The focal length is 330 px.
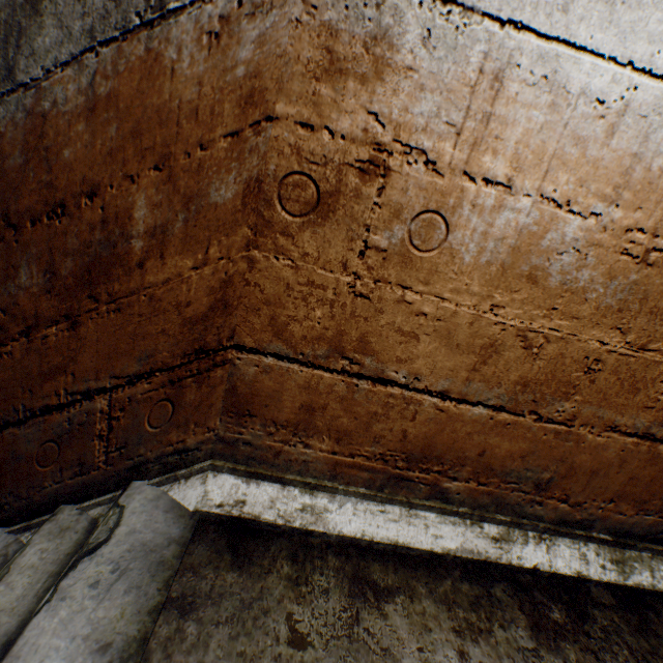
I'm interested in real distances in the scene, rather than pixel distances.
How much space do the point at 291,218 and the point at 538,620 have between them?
1.54m

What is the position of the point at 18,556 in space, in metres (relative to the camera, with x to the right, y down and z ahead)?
(-0.99, 0.71, 1.05)

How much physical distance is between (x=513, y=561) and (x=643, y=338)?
0.94m

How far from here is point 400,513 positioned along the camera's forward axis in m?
1.25

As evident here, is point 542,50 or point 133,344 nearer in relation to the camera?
point 542,50

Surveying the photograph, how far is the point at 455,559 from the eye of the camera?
125 centimetres

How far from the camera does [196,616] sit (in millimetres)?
888

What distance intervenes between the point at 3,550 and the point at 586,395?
2.14 metres

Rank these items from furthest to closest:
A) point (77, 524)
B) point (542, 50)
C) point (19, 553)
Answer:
point (77, 524), point (19, 553), point (542, 50)

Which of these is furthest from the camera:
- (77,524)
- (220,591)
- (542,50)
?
(77,524)

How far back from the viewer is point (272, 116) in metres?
0.84

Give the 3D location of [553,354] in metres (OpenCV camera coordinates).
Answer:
(0.72, 0.08, 1.08)

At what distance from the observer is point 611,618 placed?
1.20 metres

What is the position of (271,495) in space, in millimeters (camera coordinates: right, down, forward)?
(-214, 589, 1189)

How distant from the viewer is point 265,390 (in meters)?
1.10

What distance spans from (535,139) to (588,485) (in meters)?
1.24

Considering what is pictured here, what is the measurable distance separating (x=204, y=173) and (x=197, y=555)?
1.13 meters

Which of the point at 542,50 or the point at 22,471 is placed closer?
the point at 542,50

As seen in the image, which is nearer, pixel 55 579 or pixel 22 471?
pixel 55 579

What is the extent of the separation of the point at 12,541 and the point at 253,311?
1.29 m

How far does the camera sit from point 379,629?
97 cm

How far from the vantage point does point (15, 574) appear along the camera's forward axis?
100cm

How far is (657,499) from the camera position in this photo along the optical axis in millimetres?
1296
